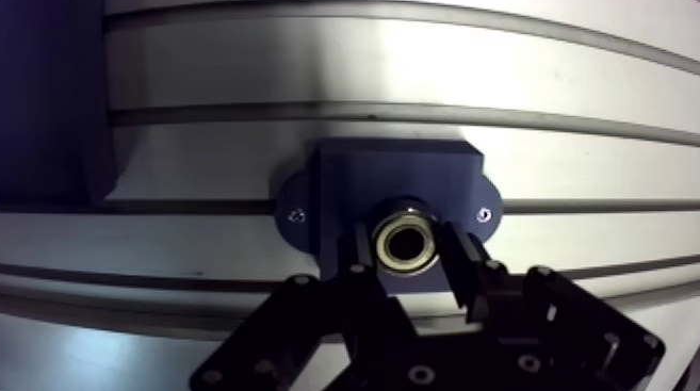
- I want to know how far the table @ (419, 80) is from the camera. In millimeters, please. No need to be exact. Write numbers in words.
- One hundred eighty-seven millimetres.
- Distance of the bearing @ (406, 242) from the lens, in millimeters? No need to be exact. Write numbers in words.
- One hundred eighty-two millimetres.
- Give me the depth of the small screw @ (296, 216). In millimeters, please. No need to be exact. Write numbers in words.
- One hundred ninety-nine millimetres.
- Any idea how far the bearing @ (406, 242) is from point (413, 304), in millimeters? No need to be exact. Write numbers in words.
- Seventy-two millimetres.
- Tell me the distance between the camera and point (41, 377). In millimeters, please. No need to be exact. Write numbers in words.
- Two hundred thirty-five millimetres.
